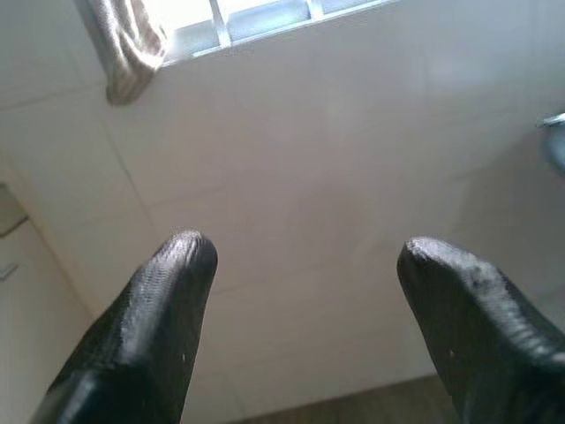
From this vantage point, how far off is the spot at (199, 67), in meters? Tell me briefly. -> 0.617 m.
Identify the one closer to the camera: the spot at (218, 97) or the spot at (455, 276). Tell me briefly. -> The spot at (455, 276) is closest.
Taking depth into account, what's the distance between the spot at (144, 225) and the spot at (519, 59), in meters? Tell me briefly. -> 0.798 m
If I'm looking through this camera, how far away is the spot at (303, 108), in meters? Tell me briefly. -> The spot at (303, 108) sits about 0.664 m away.
